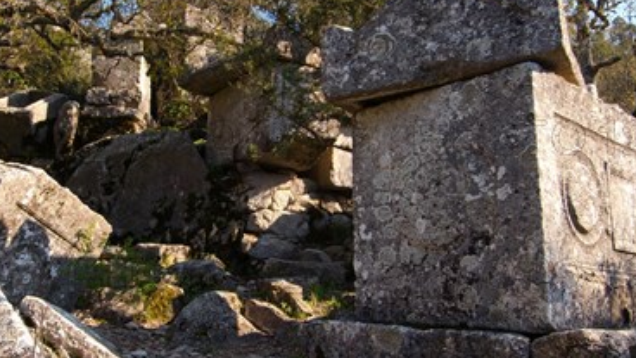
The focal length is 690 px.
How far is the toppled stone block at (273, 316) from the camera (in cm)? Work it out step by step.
Endpoints: (244, 301), (285, 329)
True size: about 37.4 cm
Size in pixels = sqrt((285 - 244)^2 + (329 - 301)^2) = 50 px
Depth = focal length * true size / size in pixels = 690 * 37.4 / 50 = 516.1 cm
